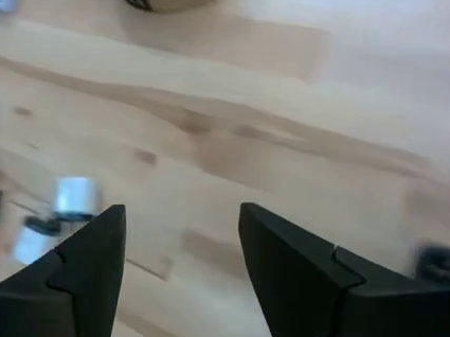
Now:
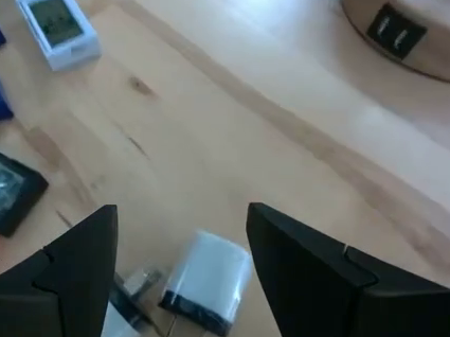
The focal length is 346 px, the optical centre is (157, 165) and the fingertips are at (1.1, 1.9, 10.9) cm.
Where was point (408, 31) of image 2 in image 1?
out of view
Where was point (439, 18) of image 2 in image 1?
out of view
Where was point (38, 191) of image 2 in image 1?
out of view
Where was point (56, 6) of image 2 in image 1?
out of view
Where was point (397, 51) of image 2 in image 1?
[146, 7]
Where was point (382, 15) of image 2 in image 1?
out of view
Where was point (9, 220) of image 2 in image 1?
out of view
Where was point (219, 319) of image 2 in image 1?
[84, 215]
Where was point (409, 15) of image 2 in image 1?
out of view
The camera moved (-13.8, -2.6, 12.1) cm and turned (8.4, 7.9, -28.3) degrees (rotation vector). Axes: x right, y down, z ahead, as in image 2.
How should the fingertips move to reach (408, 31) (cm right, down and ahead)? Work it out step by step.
Match in image 1: out of view, so can't triangulate
Depth ≈ 19.2 cm
Right of the camera ≈ 14.2 cm
Down from the camera ≈ -7.6 cm
Offset = (right, down, depth) - fingertips = (14.2, -7.6, 19.2) - (1.1, 1.9, 10.9) = (13.1, -9.5, 8.3) cm
Between the fingers? no
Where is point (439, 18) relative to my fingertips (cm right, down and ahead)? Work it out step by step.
Match in image 1: out of view, so can't triangulate
Depth ≈ 18.1 cm
Right of the camera ≈ 15.0 cm
Down from the camera ≈ -7.8 cm
Offset = (right, down, depth) - fingertips = (15.0, -7.8, 18.1) - (1.1, 1.9, 10.9) = (13.9, -9.7, 7.2) cm
Between the fingers? no
